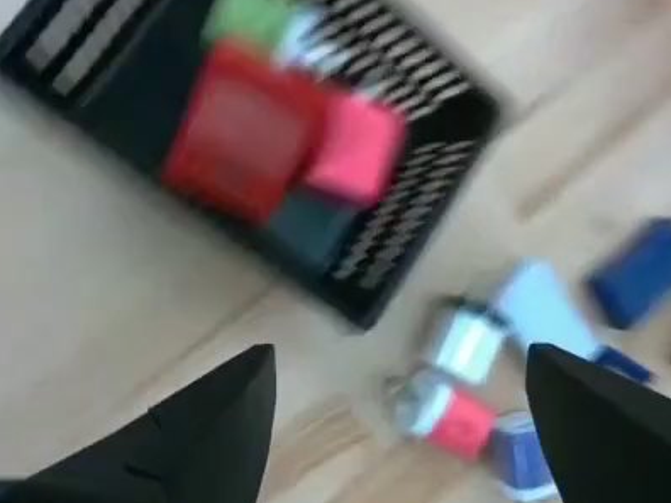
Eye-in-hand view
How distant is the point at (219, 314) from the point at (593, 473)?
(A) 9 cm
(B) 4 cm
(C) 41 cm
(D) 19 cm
(D) 19 cm
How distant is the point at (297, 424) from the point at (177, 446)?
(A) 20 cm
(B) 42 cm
(A) 20 cm
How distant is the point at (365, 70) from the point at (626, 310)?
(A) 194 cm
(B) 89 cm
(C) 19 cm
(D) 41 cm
(C) 19 cm
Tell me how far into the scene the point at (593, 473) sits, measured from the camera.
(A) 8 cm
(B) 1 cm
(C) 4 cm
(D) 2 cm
(A) 8 cm
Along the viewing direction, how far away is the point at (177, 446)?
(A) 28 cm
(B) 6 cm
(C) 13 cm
(B) 6 cm
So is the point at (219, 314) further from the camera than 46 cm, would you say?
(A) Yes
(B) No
(B) No
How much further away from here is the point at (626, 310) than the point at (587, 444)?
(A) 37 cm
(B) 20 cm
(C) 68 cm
(B) 20 cm
